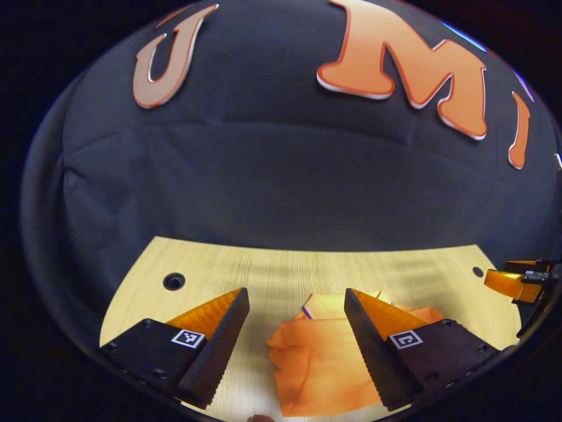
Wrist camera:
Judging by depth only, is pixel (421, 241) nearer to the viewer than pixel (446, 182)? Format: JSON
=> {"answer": false}
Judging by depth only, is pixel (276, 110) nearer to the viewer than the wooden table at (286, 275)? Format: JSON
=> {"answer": true}
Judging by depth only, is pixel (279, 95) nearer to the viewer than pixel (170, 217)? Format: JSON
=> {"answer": true}
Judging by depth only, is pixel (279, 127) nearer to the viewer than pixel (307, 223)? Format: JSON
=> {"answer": true}
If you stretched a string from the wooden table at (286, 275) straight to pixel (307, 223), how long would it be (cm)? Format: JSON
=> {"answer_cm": 13.8}
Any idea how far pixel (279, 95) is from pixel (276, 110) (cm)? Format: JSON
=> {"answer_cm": 3.2}
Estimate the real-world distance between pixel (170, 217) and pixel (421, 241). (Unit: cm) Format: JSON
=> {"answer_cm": 70.5}
